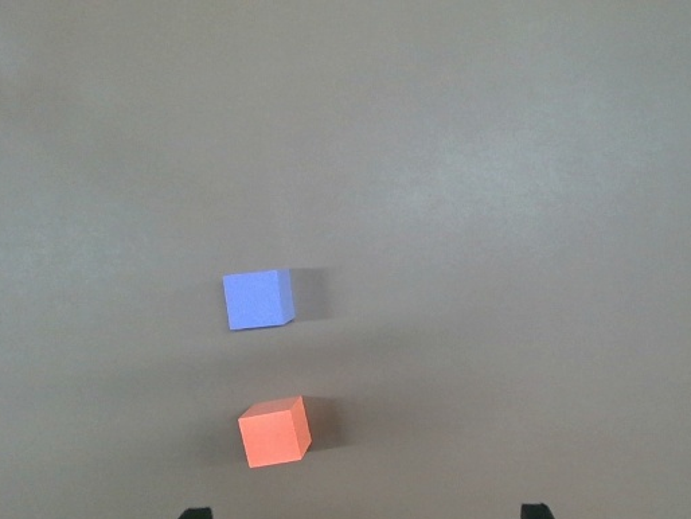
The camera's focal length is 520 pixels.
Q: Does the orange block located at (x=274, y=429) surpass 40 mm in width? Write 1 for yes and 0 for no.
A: 1
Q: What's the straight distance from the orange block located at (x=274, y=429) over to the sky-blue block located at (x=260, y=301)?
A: 147 mm
